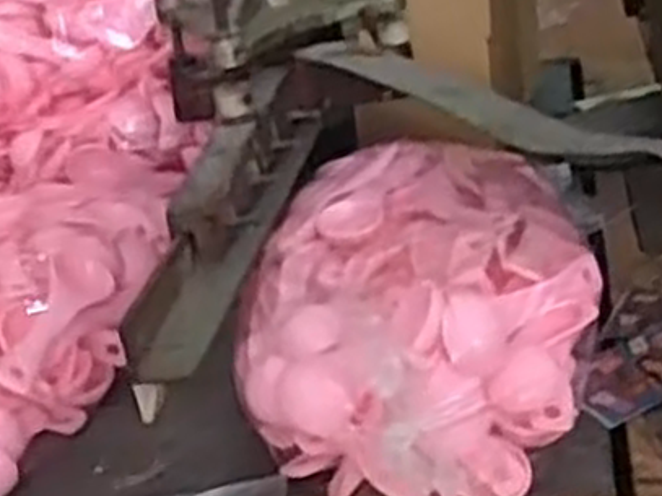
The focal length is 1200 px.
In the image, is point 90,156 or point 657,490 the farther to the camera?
point 90,156

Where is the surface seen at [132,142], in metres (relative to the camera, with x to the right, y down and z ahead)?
(-0.137, -0.072, 0.853)

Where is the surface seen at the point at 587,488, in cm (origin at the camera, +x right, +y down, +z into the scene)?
(11.7, 11.0, 53.4)

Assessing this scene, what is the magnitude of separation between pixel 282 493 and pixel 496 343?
0.399 feet

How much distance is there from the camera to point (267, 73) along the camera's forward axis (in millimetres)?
771

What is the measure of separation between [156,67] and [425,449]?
0.434m

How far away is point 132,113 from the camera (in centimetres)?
85.5

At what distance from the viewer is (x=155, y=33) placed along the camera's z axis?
852mm

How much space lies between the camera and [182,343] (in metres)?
0.558

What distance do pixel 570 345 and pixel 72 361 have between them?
0.856 ft

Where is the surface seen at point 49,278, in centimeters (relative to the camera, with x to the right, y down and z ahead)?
(-14.7, 1.7, 64.5)

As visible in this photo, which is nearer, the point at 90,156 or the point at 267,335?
the point at 267,335

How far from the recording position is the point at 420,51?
829 mm

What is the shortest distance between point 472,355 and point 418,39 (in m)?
0.367

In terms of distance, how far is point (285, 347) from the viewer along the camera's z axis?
545 mm

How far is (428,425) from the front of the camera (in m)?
0.512

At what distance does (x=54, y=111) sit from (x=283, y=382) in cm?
43.6

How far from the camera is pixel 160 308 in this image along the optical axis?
560 mm

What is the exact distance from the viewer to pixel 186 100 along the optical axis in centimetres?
81.8

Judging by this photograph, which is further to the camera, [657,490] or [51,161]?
[51,161]

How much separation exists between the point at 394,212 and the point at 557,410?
16.5 cm
